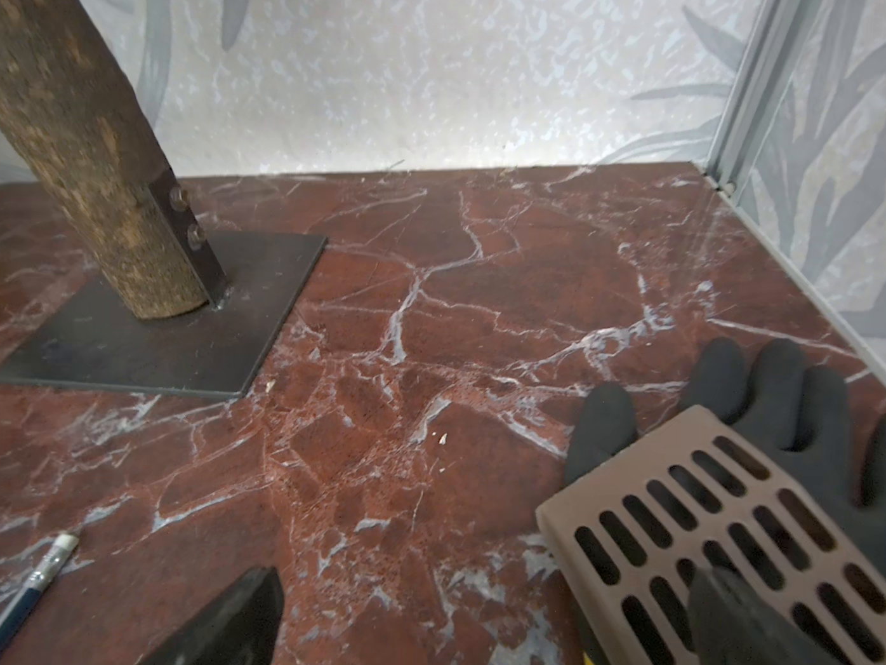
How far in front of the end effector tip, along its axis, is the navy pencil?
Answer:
5.6 cm
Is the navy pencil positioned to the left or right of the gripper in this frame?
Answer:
left
